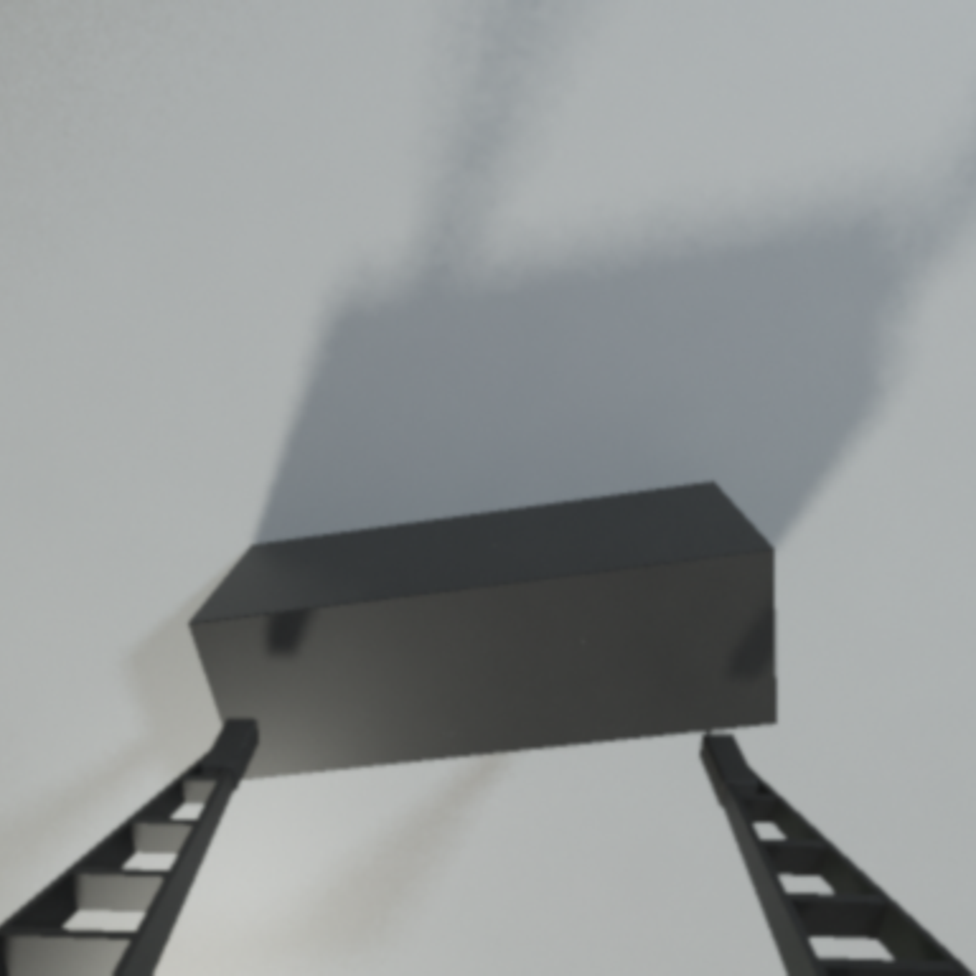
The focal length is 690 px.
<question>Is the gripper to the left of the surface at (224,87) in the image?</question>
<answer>No</answer>
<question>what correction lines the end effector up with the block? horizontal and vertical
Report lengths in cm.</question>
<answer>Right by 0.4 centimetres; up by 2.3 centimetres</answer>
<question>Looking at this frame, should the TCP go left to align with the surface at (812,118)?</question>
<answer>No</answer>
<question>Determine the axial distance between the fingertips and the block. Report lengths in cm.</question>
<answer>~1.0 centimetres</answer>
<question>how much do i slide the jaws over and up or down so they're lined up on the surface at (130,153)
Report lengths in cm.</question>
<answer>Left by 9.3 centimetres; up by 13.6 centimetres</answer>
